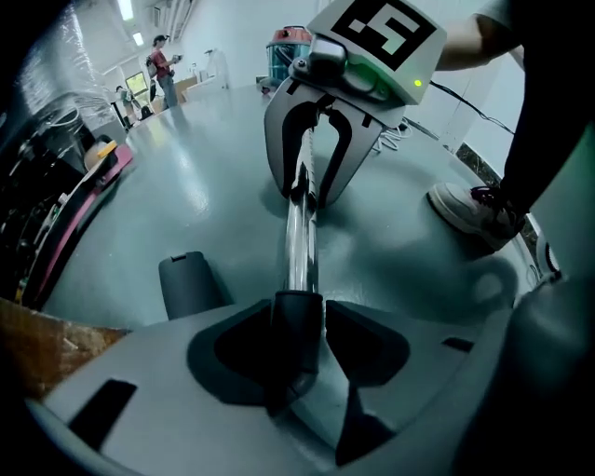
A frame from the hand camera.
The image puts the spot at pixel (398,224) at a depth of 183 mm.
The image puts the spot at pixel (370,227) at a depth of 177 mm.
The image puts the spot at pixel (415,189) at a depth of 233 mm.
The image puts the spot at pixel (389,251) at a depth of 160 mm.
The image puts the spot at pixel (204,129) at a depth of 338 mm.
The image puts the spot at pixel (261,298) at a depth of 128 mm.
